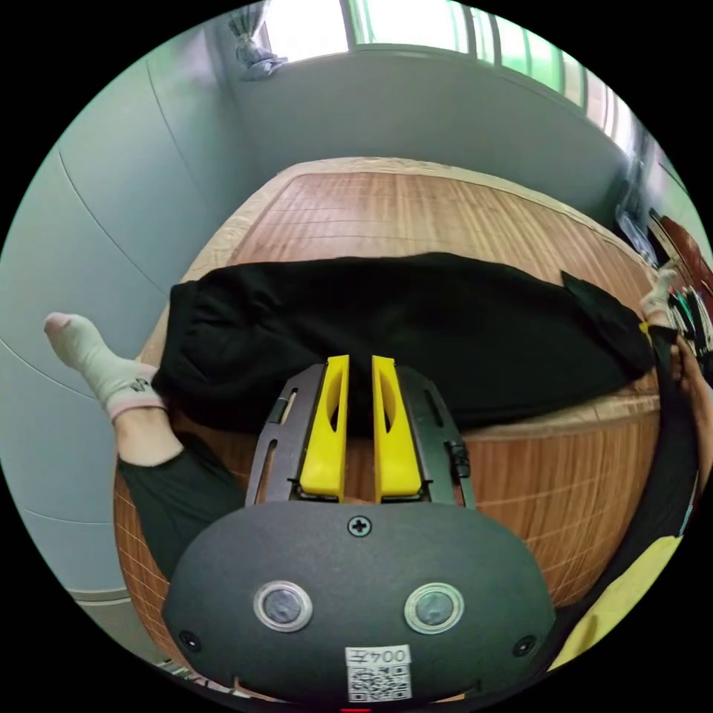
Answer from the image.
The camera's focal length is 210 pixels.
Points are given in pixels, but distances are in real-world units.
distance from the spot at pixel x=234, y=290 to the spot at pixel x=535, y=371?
454 mm
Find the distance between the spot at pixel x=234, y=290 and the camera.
267 mm
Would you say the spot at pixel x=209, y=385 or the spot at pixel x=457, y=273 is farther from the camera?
The spot at pixel x=457, y=273
